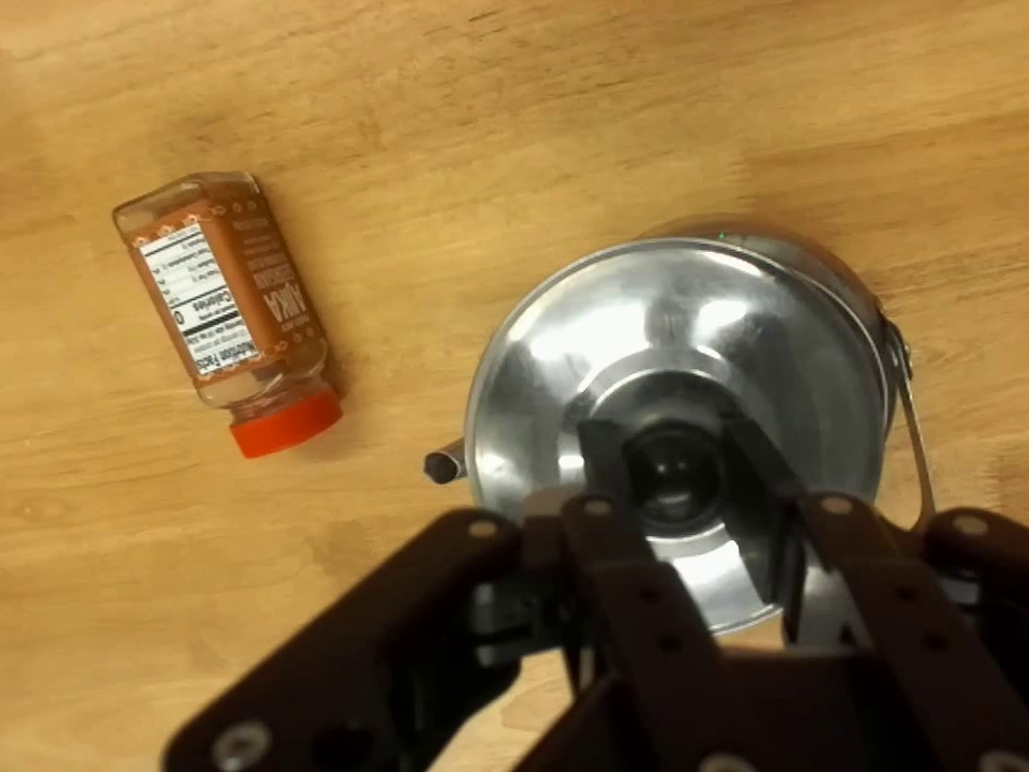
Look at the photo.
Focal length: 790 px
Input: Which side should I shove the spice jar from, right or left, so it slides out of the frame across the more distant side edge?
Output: Left
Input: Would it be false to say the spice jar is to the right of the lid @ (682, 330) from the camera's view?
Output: Yes
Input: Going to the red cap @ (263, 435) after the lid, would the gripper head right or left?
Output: Left
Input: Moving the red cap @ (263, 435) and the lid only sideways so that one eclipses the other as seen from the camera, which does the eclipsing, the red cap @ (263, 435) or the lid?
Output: The lid
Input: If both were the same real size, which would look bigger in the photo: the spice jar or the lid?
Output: The lid
